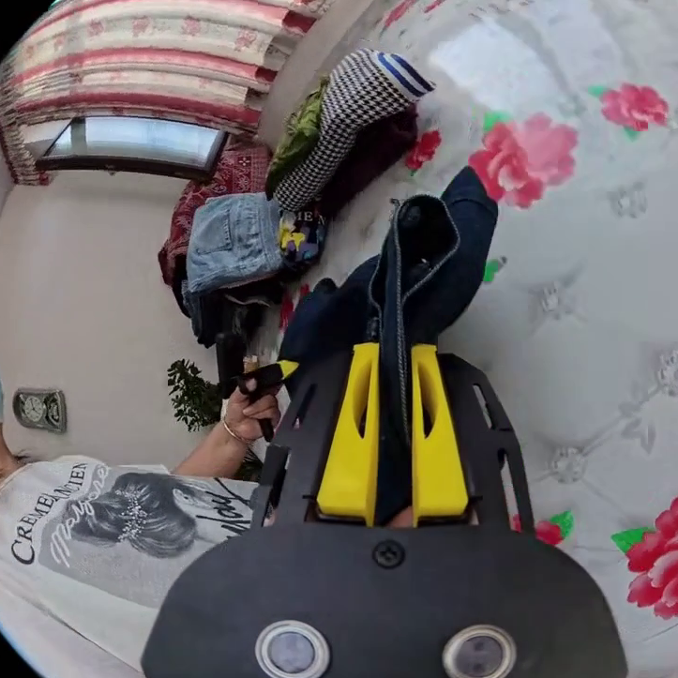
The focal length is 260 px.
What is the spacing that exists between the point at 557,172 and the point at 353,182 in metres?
0.453

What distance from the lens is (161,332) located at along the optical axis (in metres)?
1.905

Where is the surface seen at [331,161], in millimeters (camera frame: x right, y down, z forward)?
(-27, -364, 480)

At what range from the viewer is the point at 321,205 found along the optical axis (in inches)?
26.52

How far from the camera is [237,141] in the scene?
1.716 meters

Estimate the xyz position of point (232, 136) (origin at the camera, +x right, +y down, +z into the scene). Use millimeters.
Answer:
(-907, -1591, 1680)

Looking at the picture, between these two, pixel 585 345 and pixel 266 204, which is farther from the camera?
pixel 266 204

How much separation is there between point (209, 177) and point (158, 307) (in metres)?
1.072

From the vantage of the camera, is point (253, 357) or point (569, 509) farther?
point (253, 357)

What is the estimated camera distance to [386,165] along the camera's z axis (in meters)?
0.485

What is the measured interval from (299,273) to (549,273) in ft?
2.445

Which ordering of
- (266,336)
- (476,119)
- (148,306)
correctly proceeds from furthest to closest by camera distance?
(148,306)
(266,336)
(476,119)

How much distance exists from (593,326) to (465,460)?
0.756 feet

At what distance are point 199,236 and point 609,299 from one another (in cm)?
104.1

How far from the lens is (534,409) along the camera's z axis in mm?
215

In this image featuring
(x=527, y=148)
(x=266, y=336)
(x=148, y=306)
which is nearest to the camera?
(x=527, y=148)

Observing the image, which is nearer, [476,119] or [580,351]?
[580,351]

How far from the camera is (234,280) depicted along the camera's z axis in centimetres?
85.3

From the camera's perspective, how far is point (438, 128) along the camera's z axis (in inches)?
14.52

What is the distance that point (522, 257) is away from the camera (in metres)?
0.241

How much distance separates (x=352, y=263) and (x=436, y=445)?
0.546 meters

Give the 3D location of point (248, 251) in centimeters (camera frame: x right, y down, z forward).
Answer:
(-29.7, -28.0, 81.7)

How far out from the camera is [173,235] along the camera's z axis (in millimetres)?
1660
